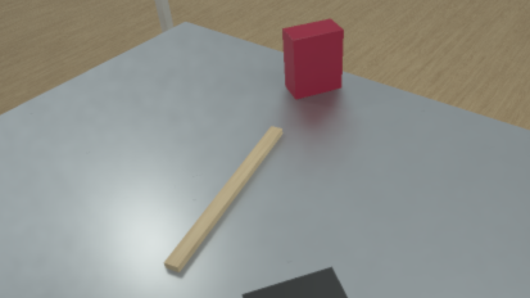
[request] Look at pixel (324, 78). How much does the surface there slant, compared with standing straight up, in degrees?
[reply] 0°
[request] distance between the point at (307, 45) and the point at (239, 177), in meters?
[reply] 0.194 meters
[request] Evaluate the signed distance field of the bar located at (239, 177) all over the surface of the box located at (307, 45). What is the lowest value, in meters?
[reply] 0.073 meters
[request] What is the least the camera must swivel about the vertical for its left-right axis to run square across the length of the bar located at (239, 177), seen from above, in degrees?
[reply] 30°
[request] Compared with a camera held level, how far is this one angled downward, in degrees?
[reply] 38°
